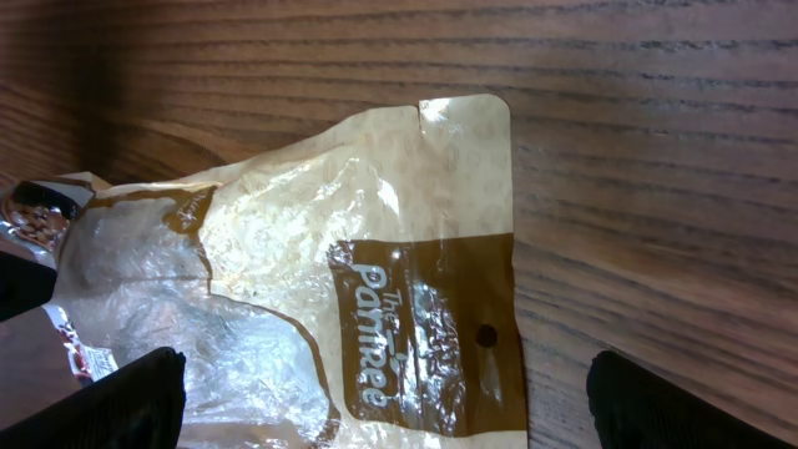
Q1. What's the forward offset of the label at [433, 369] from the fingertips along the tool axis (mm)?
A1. The label at [433, 369]: 34 mm.

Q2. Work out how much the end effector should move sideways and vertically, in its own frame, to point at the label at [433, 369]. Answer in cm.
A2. You'd move 1.3 cm right and 3.3 cm down.

